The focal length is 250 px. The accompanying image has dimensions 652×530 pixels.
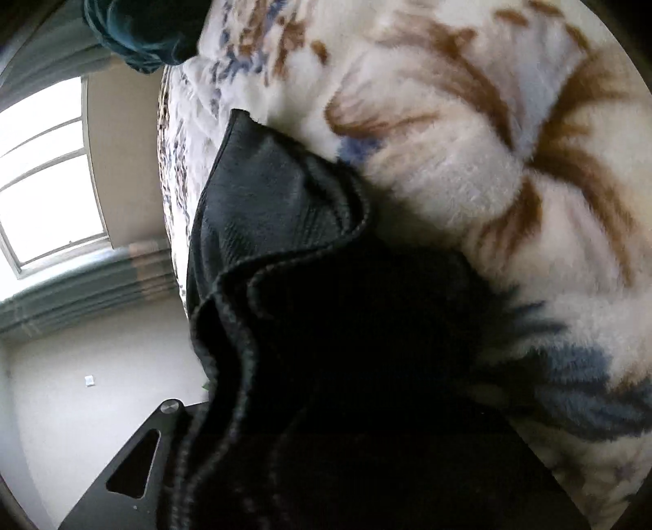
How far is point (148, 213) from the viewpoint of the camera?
1388 mm

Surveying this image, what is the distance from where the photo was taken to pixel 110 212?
118.5 centimetres

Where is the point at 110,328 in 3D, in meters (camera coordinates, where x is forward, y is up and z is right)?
(1.605, -0.472, -1.896)

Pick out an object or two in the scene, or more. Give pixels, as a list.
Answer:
- bright window (44, 171)
- plain wall (102, 359)

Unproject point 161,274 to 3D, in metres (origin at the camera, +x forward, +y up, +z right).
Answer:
(1.730, 0.011, -1.306)

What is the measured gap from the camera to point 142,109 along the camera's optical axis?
85.0 centimetres

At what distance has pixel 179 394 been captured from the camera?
5.118 feet

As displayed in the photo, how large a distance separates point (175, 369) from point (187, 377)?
123 millimetres

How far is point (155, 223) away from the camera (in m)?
1.489

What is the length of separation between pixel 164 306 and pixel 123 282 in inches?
19.80

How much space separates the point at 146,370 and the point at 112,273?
2.682ft

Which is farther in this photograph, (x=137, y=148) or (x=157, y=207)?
(x=157, y=207)

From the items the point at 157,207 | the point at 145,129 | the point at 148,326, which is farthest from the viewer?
the point at 148,326

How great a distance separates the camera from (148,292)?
1.779 m

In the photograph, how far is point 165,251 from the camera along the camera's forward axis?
5.248 feet

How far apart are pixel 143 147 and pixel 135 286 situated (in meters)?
1.148

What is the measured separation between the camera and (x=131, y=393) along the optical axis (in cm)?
137.5
